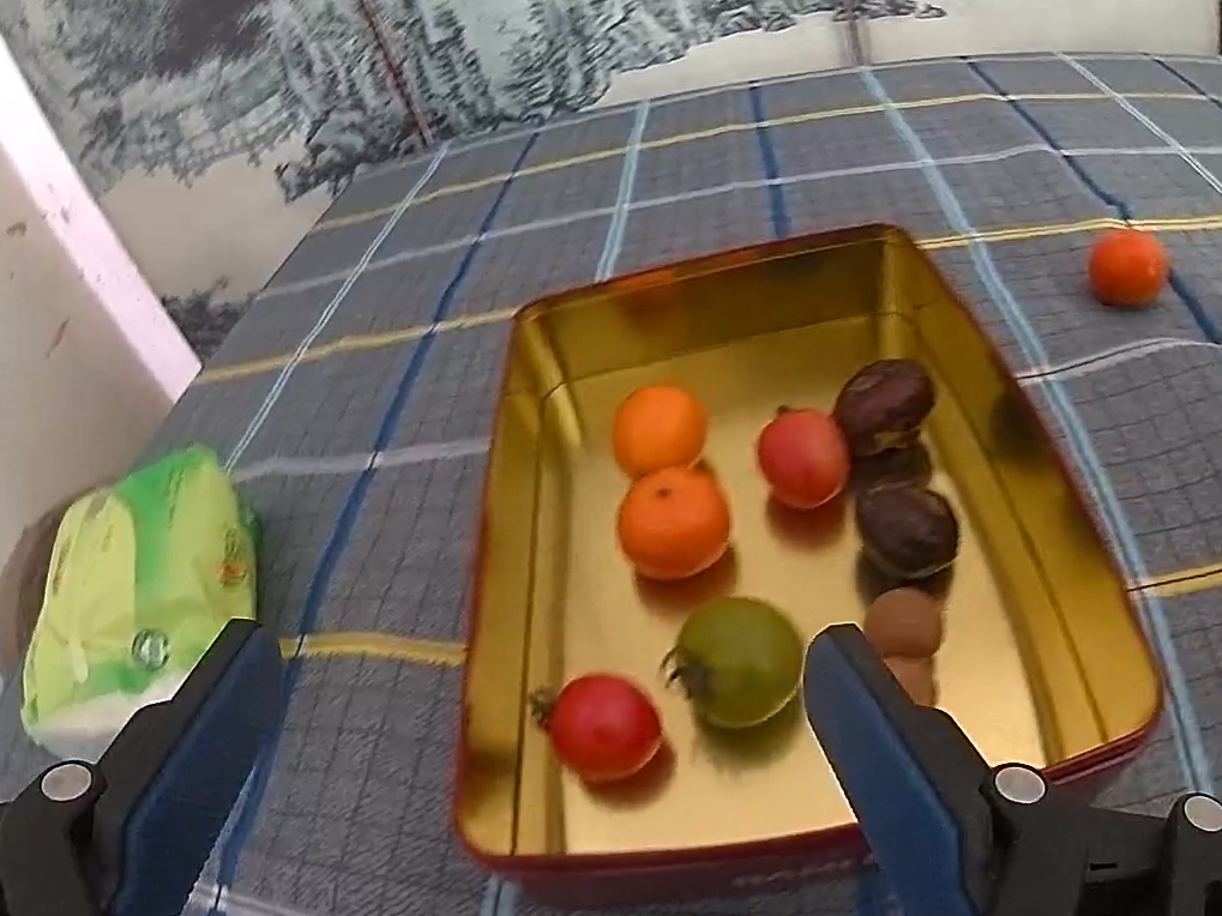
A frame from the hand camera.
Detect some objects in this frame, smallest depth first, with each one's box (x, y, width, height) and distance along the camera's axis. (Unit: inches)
- brown round fruit: [885, 658, 52, 49], 6.9 in
- gold rectangular tray: [456, 227, 705, 669], 7.0 in
- brown round fruit: [863, 587, 81, 74], 7.3 in
- green tomato: [664, 597, 141, 132], 7.4 in
- red tomato: [534, 674, 128, 110], 7.6 in
- brown round fruit: [855, 487, 104, 94], 8.0 in
- red tomato: [757, 409, 93, 102], 9.4 in
- brown round fruit: [833, 358, 102, 101], 9.5 in
- green tissue pack: [22, 446, 236, 314], 10.2 in

